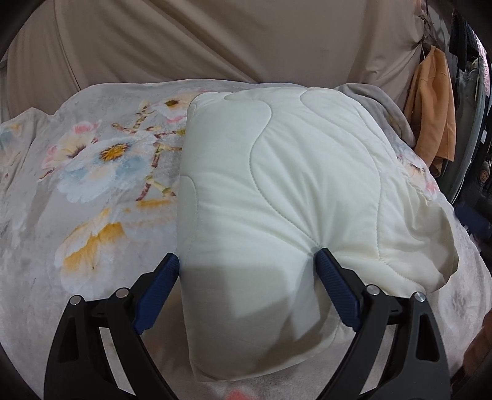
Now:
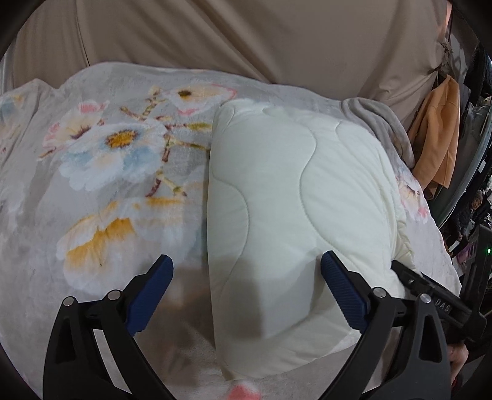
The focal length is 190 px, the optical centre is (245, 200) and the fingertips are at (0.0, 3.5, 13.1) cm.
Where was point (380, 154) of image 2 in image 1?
[360, 112]
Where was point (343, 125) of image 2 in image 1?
[311, 91]
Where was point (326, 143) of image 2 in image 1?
[287, 110]
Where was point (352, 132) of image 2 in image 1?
[323, 96]
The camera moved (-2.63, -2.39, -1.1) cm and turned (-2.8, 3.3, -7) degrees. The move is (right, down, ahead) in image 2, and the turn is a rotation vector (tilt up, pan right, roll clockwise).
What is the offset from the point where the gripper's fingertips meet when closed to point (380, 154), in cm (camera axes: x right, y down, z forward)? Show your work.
In image 1: (360, 112)
Lens distortion: too large to triangulate
Depth by eye ≈ 16.9 cm
Right of the camera ≈ 15.1 cm
Down from the camera ≈ -5.1 cm
Offset = (right, down, depth) − fingertips = (15.1, -5.1, 16.9) − (0.0, 3.5, 13.1) = (15.1, -8.6, 3.8) cm
If I closed now, would that point be between the fingertips? no
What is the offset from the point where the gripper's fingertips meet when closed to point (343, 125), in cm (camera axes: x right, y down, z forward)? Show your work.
In image 1: (311, 91)
Lens distortion: too large to triangulate
Depth by eye ≈ 18.5 cm
Right of the camera ≈ 11.2 cm
Down from the camera ≈ -8.6 cm
Offset = (right, down, depth) − fingertips = (11.2, -8.6, 18.5) − (0.0, 3.5, 13.1) = (11.2, -12.1, 5.4) cm
If I closed now, would that point be between the fingertips? no
